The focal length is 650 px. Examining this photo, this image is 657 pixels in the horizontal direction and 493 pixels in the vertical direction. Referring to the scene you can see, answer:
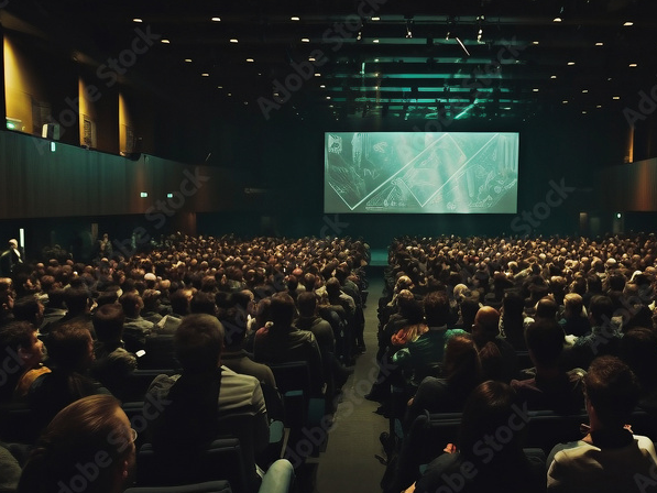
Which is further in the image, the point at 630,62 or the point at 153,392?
the point at 630,62

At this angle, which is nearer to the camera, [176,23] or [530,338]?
[530,338]

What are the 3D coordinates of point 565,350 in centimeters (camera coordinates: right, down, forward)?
(157, 69, 414)

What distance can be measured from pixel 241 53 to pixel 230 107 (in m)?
10.4

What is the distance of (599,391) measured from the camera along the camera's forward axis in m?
2.15

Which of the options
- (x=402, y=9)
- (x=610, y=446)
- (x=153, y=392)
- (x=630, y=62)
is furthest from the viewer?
(x=630, y=62)

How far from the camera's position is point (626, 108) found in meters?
25.1

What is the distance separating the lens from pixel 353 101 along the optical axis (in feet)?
82.6

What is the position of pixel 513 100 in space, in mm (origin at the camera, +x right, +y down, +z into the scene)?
(7166, -5629, 24572)

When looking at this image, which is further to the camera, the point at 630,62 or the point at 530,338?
the point at 630,62

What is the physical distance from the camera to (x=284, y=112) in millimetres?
29808

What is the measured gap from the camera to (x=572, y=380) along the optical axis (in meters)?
3.03

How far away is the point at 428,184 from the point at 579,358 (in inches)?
885

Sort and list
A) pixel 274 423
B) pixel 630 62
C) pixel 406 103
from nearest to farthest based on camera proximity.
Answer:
pixel 274 423
pixel 630 62
pixel 406 103

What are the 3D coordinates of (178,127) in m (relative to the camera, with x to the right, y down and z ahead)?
(-5.92, -4.76, 26.61)

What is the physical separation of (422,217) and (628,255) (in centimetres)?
1931

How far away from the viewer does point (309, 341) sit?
16.1 ft

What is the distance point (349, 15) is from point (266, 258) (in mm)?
5839

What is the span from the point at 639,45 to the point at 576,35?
2131mm

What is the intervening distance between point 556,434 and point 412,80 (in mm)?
20296

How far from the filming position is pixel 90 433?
1.45m

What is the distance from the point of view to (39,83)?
16.5 meters

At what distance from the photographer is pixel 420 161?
26.1m
